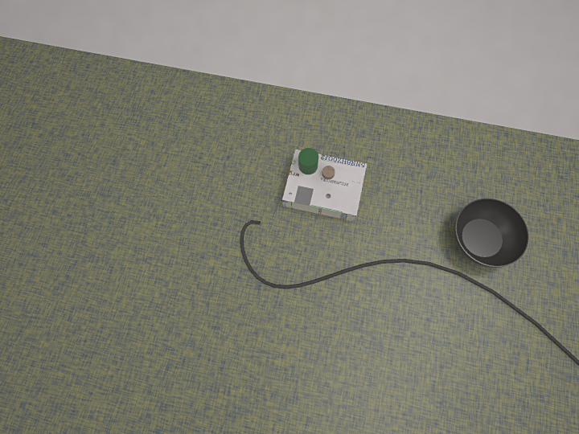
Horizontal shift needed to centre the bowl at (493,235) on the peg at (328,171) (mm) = 230
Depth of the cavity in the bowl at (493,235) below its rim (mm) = 30
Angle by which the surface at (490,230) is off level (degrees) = 0
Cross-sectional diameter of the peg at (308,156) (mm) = 28
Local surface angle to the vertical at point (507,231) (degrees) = 48
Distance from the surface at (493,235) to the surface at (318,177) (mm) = 256
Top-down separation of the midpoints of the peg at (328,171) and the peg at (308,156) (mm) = 31
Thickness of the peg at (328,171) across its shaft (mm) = 18
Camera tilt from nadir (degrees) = 18
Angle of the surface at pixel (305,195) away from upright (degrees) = 90
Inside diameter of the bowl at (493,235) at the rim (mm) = 92
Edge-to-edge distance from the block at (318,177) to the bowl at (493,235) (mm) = 129
